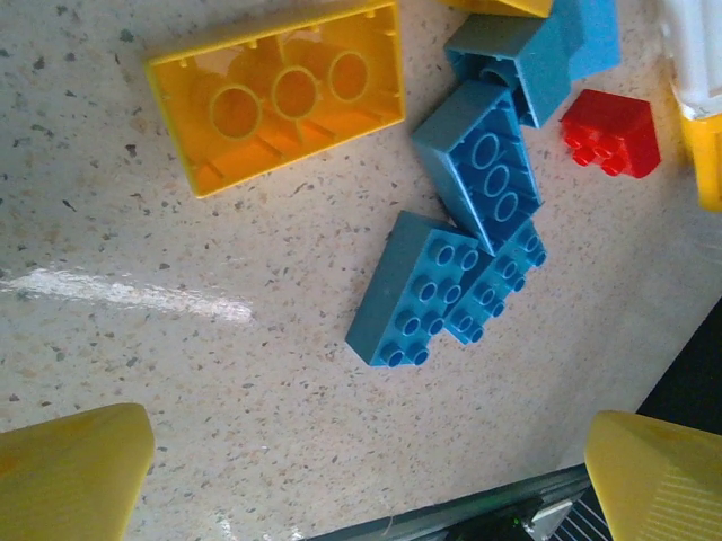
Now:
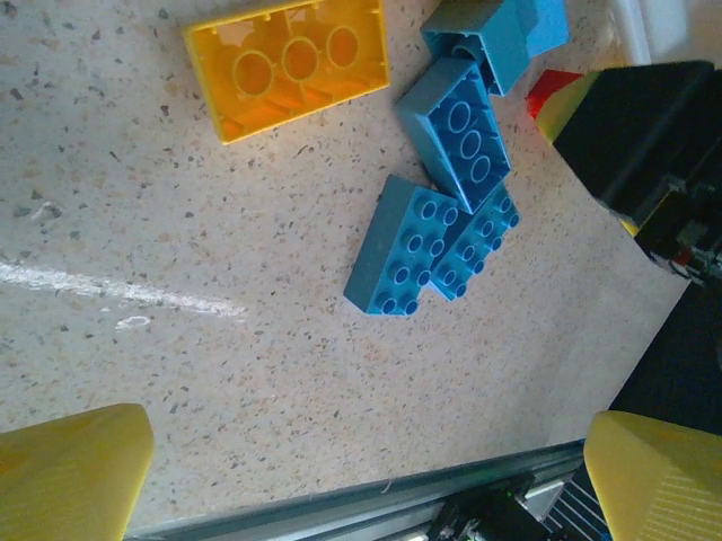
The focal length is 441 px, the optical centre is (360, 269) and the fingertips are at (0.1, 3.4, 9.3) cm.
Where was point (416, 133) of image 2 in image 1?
[435, 168]
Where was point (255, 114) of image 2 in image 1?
[239, 157]
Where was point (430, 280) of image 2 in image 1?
[443, 327]
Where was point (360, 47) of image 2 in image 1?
[370, 76]
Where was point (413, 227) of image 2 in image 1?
[426, 273]
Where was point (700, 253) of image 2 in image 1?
out of view
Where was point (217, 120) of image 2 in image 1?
[189, 171]
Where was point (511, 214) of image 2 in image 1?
[537, 253]
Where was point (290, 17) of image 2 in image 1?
[284, 41]
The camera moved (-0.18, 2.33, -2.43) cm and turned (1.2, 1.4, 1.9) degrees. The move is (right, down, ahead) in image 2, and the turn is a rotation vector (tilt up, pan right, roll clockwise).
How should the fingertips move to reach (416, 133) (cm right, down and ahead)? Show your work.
In image 1: (435, 168)
Lens distortion: small
Without the rotation = (435, 168) rotated by (-1.2, -1.4, -1.9) degrees = (420, 176)
Disparity in y = 176 - 133 = 43 px
Pixels from centre = 176 - 269 = -93 px
Depth = (focal length * move down - pixels from centre * move ahead) / disparity = (441 * 2.33 - (-93) * (-2.43)) / 43 = (1027.53 - 225.99) / 43 = 801.54 / 43 = 18.6 cm
Right of the camera = (x - centre x) * depth / focal length = (416 - 360) * 18.6 / 441 = 2.4 cm
Down from the camera = (y - centre y) * depth / focal length = (133 - 269) * 18.6 / 441 = -5.7 cm
From the fingertips = (right, down, depth) - fingertips = (2.4, -5.7, 18.6) - (0.1, 3.4, 9.3) = (2.3, -9.1, 9.3) cm
Between the fingers? no
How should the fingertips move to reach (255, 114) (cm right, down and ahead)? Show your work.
In image 1: (239, 157)
Lens distortion: small
Without the rotation = (239, 157) rotated by (-1.2, -1.4, -1.9) degrees = (224, 170)
Disparity in y = 170 - 114 = 56 px
Pixels from centre = 170 - 269 = -99 px
Depth = (focal length * move down - pixels from centre * move ahead) / disparity = (441 * 2.33 - (-99) * (-2.43)) / 56 = (1027.53 - 240.57) / 56 = 786.96 / 56 = 14.1 cm
Right of the camera = (x - centre x) * depth / focal length = (255 - 360) * 14.1 / 441 = -3.4 cm
Down from the camera = (y - centre y) * depth / focal length = (114 - 269) * 14.1 / 441 = -5.0 cm
From the fingertips = (right, down, depth) - fingertips = (-3.4, -5.0, 14.1) - (0.1, 3.4, 9.3) = (-3.5, -8.4, 4.8) cm
Between the fingers? no
